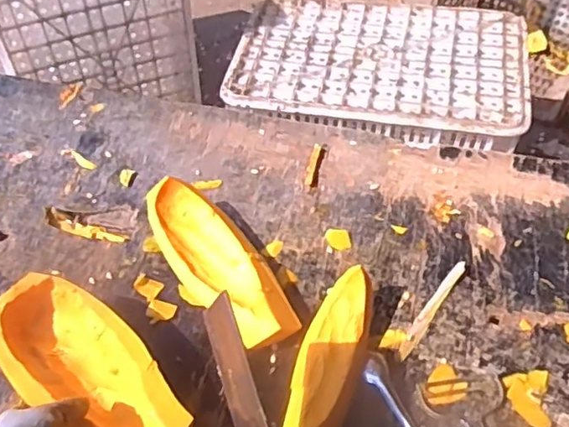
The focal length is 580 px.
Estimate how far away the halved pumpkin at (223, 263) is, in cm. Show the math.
Opposite edges: (151, 189), (279, 342)
Actual span ≈ 25.6 cm
Apparent span = √((279 - 151)² + (342 - 189)²) = 199 px
Distance = focal length · actual span / apparent span = 580 · 25.6 / 199 = 74.6 cm
